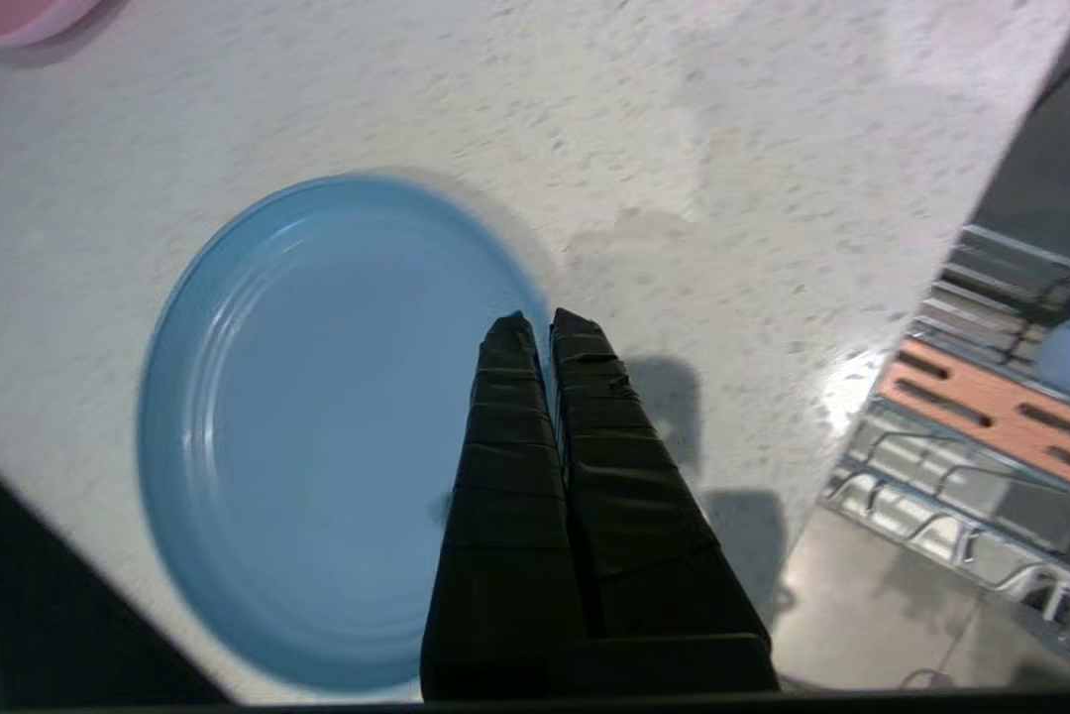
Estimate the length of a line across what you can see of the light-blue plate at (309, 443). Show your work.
True size ≈ 18.7 cm
Edge pixels: (230, 648), (411, 183)
Apparent size = √((411 − 230)² + (648 − 183)²) = 499 px
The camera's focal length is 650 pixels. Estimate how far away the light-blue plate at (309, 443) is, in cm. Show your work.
Depth = focal length × true size / apparent size = 650 × 18.7 / 499 = 24.4 cm
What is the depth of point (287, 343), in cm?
25.9
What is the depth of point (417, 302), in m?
0.240
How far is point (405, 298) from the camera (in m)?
0.242
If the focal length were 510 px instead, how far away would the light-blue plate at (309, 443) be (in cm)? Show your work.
Depth = focal length × true size / apparent size = 510 × 18.7 / 499 = 19.1 cm
